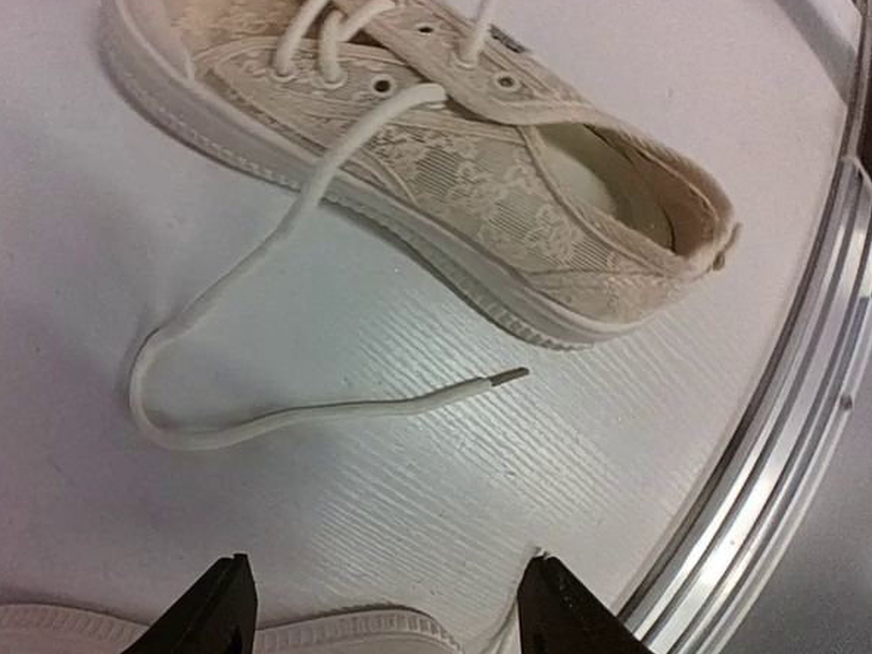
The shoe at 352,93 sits 5.4 inches from the camera.
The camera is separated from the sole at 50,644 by 5.6 inches.
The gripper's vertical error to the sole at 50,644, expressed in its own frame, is 3.5 inches down.
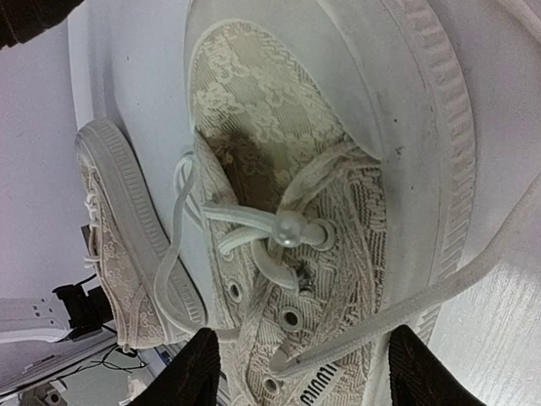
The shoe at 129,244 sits 10.7 inches from the camera.
